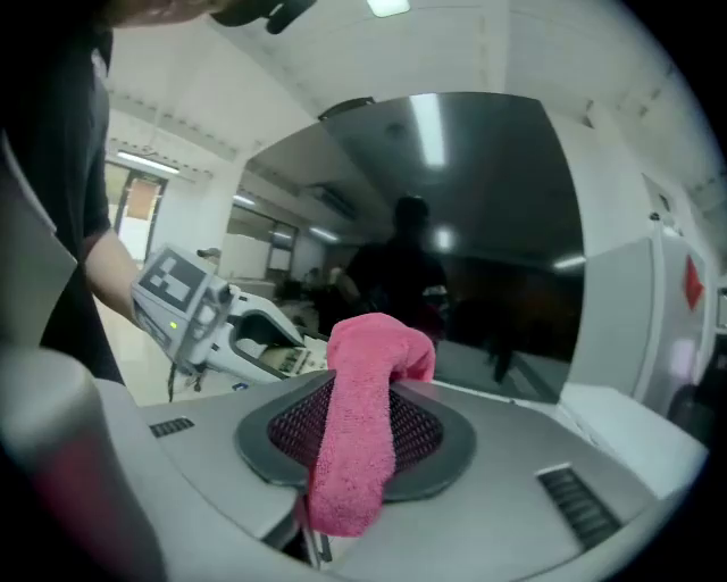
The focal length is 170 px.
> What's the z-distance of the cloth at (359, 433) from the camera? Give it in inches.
About 2.8in.
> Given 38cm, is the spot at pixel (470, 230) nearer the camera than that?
Yes.
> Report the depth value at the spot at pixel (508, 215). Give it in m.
Maybe 0.244m.
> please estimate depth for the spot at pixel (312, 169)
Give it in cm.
44.9cm.
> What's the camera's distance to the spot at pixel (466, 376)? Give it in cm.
Approximately 25.9cm.
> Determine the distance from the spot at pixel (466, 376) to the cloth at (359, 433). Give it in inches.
Approximately 11.0in.
